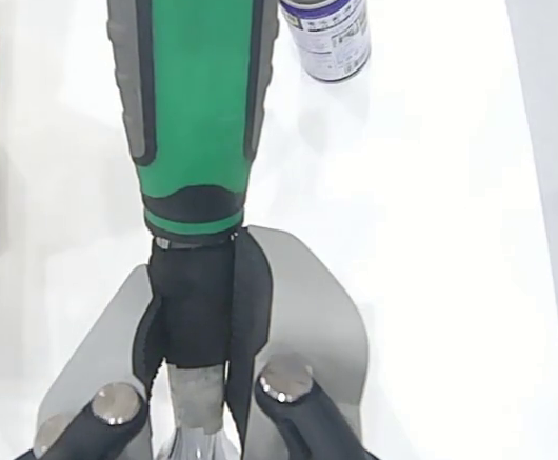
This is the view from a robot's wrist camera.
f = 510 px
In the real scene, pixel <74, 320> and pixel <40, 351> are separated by 4.0 centimeters, point to point.
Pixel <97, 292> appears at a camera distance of 37.5 centimeters.
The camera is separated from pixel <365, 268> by 32.9 centimeters.
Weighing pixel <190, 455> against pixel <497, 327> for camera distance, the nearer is pixel <190, 455>.
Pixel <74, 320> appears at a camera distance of 37.7 centimeters.
